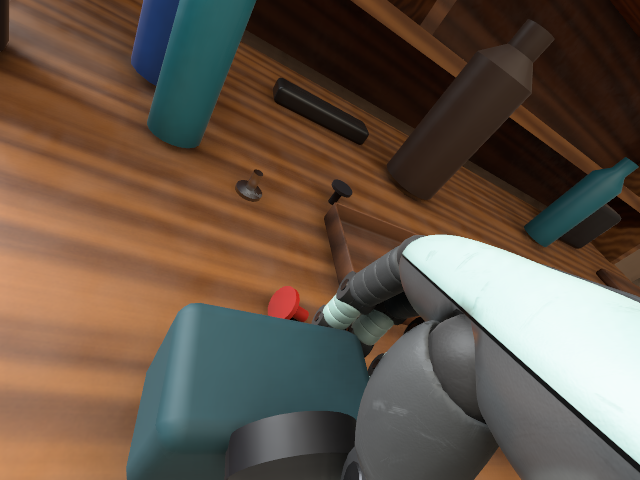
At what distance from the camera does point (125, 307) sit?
0.673 feet

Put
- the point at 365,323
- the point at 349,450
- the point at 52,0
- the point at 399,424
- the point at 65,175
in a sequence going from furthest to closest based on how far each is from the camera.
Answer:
the point at 52,0, the point at 65,175, the point at 365,323, the point at 349,450, the point at 399,424

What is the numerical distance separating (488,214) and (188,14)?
715mm

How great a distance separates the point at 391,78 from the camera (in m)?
0.87

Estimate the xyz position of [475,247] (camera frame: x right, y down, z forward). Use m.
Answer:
(0.042, 0.002, 0.093)

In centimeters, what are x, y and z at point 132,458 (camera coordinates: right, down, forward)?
(-6.6, 7.7, 12.0)

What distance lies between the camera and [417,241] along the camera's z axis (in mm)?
116

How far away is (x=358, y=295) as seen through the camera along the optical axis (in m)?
0.15

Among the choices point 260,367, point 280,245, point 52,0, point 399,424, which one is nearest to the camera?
point 399,424

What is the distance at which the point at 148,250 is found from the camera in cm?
24.0

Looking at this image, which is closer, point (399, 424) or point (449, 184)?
point (399, 424)

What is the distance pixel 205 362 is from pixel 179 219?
0.610 feet

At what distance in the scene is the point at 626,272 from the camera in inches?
72.17

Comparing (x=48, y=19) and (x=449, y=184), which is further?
(x=449, y=184)

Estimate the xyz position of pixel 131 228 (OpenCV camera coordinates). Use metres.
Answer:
(-0.135, -0.008, 0.245)

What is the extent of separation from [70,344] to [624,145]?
1.53m

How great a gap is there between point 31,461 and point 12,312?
7.3cm

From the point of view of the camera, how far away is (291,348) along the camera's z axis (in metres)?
0.14

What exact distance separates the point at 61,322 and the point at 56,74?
25.9 cm

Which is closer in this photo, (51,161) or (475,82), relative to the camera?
(51,161)

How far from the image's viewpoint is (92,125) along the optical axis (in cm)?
29.5

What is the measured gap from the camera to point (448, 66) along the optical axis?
2.128ft

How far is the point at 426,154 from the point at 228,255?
0.38 metres
